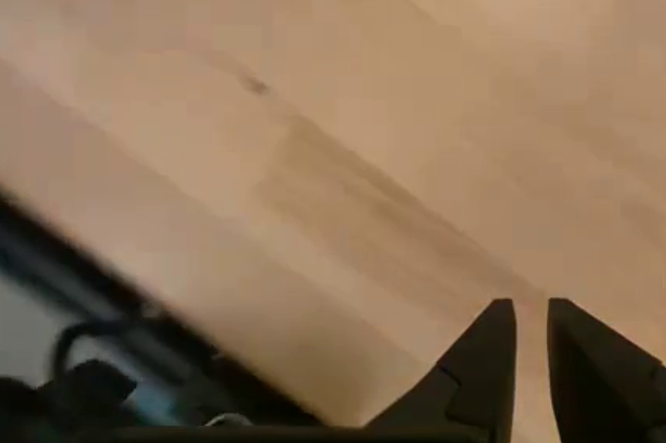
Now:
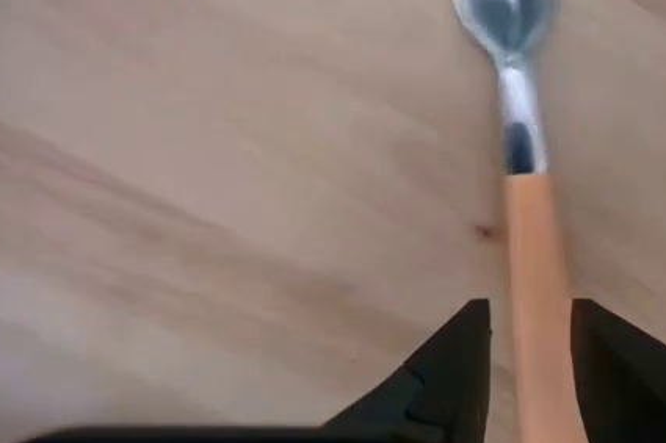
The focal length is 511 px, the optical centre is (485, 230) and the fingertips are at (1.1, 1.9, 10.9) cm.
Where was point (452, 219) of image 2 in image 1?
[660, 269]
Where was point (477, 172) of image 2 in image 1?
out of view
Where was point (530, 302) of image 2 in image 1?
out of view
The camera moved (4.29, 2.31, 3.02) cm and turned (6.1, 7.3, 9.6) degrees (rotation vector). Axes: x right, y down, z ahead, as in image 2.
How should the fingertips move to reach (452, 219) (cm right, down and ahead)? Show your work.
In image 1: (660, 269)
Lens distortion: small
With the camera's turn undone = (660, 269) rotated by (-6.1, -7.3, -9.6) degrees = (600, 298)
Parallax in x = 600 − 452 = 148 px
Pixels from centre = 600 − 485 = 115 px
Depth = (focal length × move right − pixels from centre × move ahead) / parallax = (511 × 4.29 − 115 × 3.02) / 148 = (2192.19 − 347.3) / 148 = 1844.89 / 148 = 12.5 cm
Right of the camera = (x − centre x) × depth / focal length = (452 − 485) × 12.5 / 511 = -0.8 cm
Down from the camera = (y − centre y) × depth / focal length = (219 − 230) × 12.5 / 511 = -0.3 cm
Offset = (right, down, depth) − fingertips = (-0.8, -0.3, 12.5) − (1.1, 1.9, 10.9) = (-1.9, -2.2, 1.6) cm
Between the fingers? no
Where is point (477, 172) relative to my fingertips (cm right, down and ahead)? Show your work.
In image 1: out of view, so can't triangulate
Depth ≈ 12.1 cm
Right of the camera = (x − centre x) × depth / focal length = (477 − 485) × 12.1 / 511 = -0.2 cm
Down from the camera = (y − centre y) × depth / focal length = (172 − 230) × 12.1 / 511 = -1.4 cm
Offset = (right, down, depth) − fingertips = (-0.2, -1.4, 12.1) − (1.1, 1.9, 10.9) = (-1.3, -3.3, 1.2) cm
Between the fingers? no
